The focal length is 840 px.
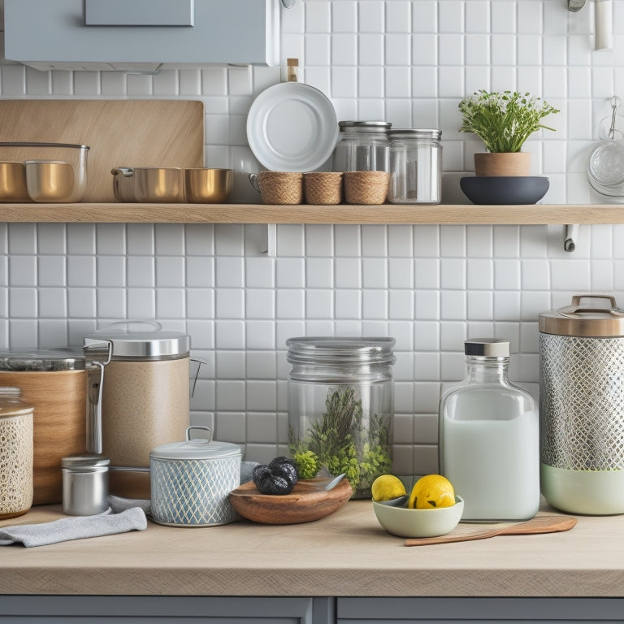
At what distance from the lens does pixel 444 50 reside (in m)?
2.05

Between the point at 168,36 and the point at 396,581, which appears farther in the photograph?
the point at 168,36

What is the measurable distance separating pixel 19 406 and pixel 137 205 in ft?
1.64

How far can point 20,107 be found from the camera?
6.84 feet

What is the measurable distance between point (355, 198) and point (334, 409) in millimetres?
475

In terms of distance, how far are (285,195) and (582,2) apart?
33.8 inches

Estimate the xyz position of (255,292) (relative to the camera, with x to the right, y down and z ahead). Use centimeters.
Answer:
(-14, -5, 211)

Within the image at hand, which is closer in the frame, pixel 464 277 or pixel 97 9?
pixel 97 9

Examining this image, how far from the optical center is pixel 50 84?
209 centimetres

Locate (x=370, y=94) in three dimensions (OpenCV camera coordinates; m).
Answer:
(0.15, -0.54, 2.07)

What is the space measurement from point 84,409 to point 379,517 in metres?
0.71

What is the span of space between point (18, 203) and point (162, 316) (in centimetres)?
44

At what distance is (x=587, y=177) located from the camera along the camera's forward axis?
2.06 meters

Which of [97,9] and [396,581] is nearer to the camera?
[396,581]

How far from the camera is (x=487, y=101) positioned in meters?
2.04

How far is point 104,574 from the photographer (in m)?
1.46

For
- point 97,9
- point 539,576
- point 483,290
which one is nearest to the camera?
point 539,576

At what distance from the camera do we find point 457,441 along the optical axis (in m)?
1.73

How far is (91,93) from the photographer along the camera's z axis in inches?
82.2

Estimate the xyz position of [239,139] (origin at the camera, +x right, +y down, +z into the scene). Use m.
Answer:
(-0.18, -0.43, 2.08)

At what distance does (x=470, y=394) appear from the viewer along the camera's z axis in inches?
69.5

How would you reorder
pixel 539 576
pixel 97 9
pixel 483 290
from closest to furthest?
pixel 539 576 → pixel 97 9 → pixel 483 290

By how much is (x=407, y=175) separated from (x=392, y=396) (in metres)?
0.52
